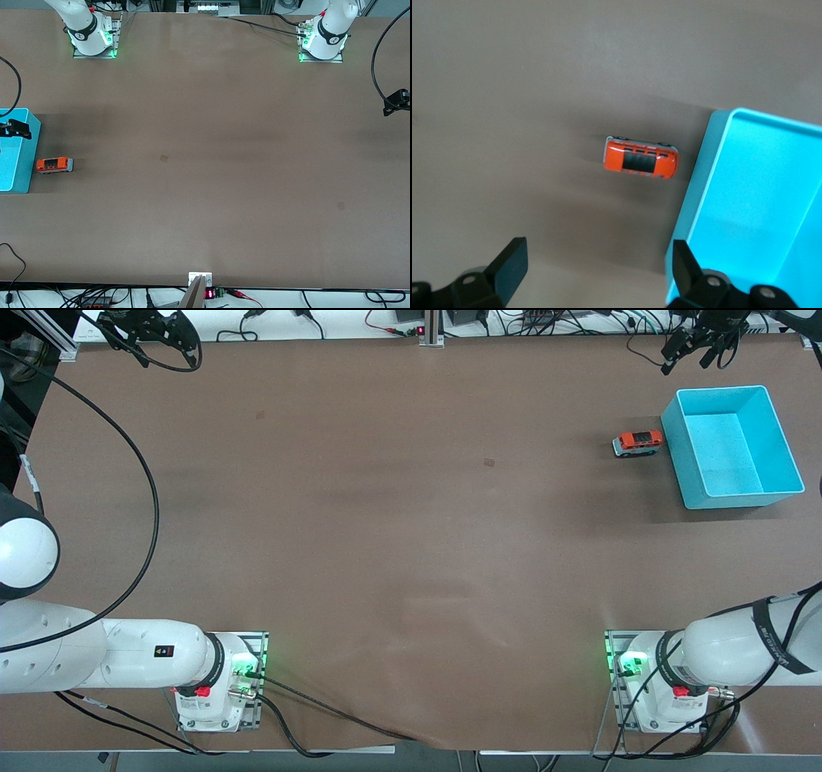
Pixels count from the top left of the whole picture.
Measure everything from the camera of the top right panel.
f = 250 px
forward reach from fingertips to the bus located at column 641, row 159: 209 mm
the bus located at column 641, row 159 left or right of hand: right
